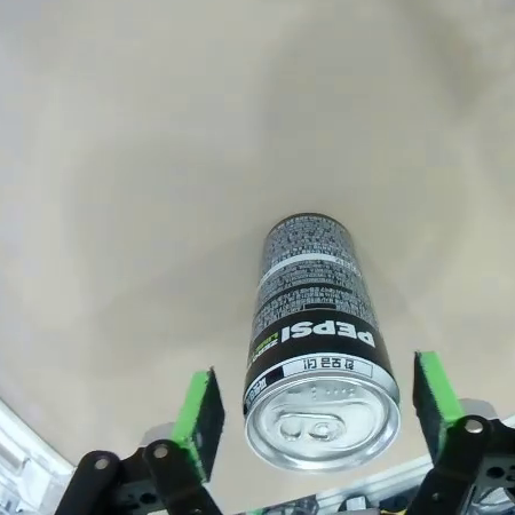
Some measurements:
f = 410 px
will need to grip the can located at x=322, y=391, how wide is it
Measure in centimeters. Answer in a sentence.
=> The can located at x=322, y=391 is roughly 4.8 cm across.
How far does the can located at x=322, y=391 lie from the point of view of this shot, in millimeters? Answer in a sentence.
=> Looking through the camera, the can located at x=322, y=391 is about 120 mm away.
